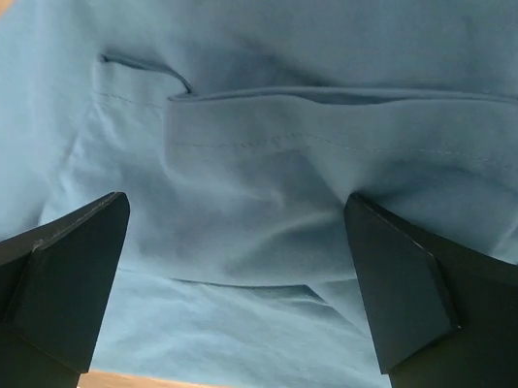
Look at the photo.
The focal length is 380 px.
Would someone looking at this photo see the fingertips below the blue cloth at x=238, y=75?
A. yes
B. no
A
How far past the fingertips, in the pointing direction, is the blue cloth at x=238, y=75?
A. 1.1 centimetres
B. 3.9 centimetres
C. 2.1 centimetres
B
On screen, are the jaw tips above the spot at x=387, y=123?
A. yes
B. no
B
